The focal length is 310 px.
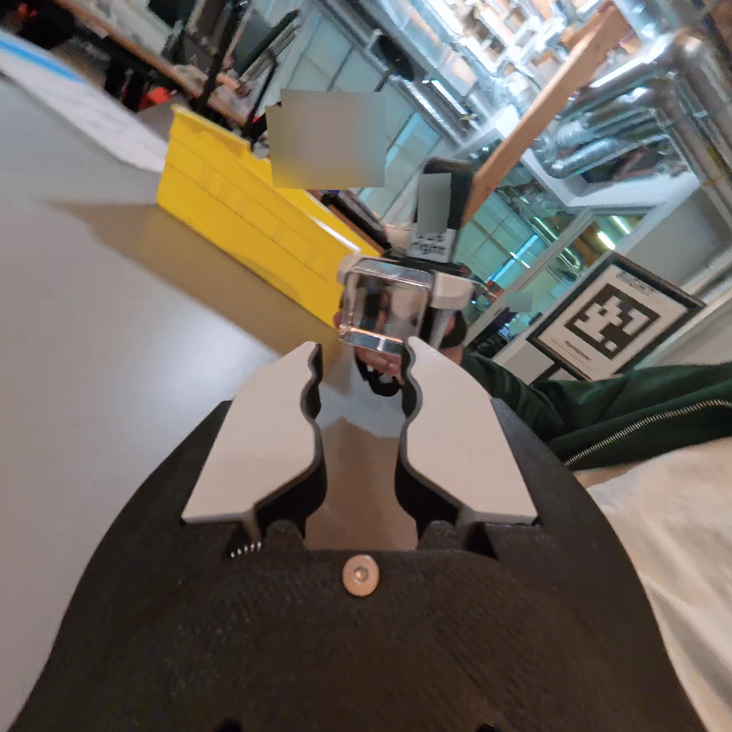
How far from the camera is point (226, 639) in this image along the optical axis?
0.142ft

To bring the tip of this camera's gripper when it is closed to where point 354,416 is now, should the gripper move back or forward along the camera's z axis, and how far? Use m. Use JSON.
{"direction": "forward", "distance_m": 0.155}

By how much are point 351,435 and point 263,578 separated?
0.22m

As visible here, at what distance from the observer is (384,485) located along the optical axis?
0.25 m

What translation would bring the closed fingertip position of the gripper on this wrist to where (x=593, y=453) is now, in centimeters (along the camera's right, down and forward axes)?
(25.0, 10.5, 19.2)

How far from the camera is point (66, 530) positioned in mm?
112

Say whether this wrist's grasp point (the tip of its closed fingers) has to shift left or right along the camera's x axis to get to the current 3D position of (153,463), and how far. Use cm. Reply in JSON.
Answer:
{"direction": "left", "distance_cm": 10.1}

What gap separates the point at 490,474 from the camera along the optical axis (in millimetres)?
70

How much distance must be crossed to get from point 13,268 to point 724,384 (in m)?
0.57

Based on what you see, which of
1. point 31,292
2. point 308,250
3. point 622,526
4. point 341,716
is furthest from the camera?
point 308,250

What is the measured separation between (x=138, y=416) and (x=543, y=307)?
490.7 centimetres

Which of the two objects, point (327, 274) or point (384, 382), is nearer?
point (384, 382)

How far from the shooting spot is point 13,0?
1.59m

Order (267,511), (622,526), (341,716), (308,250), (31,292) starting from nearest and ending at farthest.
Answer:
(341,716) → (267,511) → (31,292) → (622,526) → (308,250)

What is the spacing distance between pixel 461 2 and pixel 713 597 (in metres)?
5.19

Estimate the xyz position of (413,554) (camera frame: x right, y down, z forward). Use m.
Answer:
(0.008, 0.032, 0.053)

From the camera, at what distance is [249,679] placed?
40 millimetres

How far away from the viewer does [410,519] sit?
24.0 cm

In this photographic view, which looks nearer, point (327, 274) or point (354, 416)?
point (354, 416)

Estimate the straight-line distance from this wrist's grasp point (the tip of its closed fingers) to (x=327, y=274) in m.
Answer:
0.27

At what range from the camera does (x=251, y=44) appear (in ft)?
13.71

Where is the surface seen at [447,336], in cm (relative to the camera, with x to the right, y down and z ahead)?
(5.8, -2.1, 21.9)

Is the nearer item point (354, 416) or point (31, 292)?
point (31, 292)

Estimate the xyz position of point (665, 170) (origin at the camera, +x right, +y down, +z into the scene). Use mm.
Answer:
(2543, -1664, 2611)

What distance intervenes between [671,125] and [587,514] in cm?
317.2

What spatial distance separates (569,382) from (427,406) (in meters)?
0.41

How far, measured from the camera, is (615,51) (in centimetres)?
239.8
